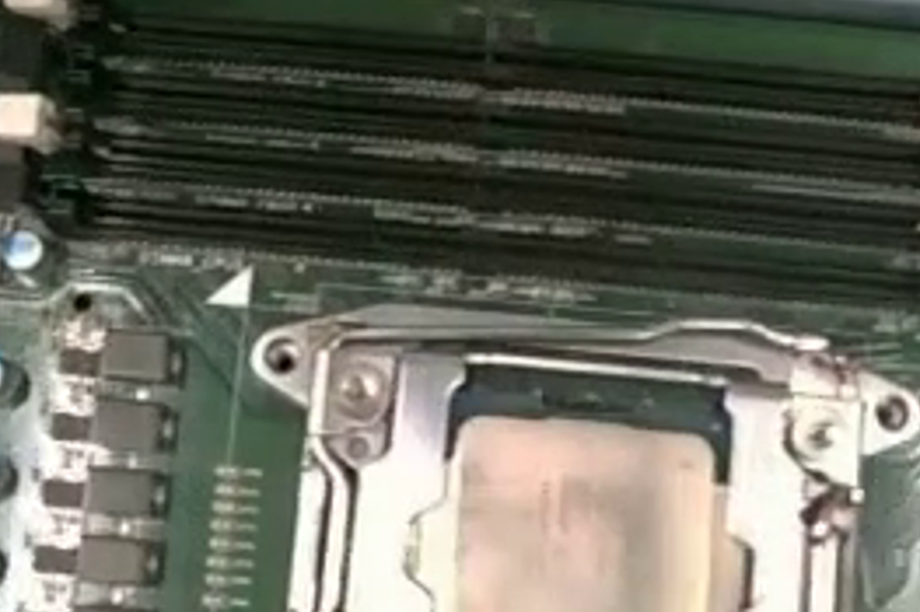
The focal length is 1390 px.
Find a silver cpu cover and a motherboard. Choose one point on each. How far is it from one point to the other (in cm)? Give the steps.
Silver cpu cover: at (575, 564), depth: about 20.2 cm
Motherboard: at (278, 428), depth: about 21.2 cm
Offset across the image: about 4.8 cm
Depth offset = 21.2 - 20.2 = 1.0 cm
Total distance = sqrt(offset across the image^2 + depth offset^2) = sqrt(4.8^2 + 1.0^2) = 4.9 cm
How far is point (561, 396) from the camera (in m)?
0.211
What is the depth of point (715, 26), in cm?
22.0
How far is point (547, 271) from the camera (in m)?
0.215
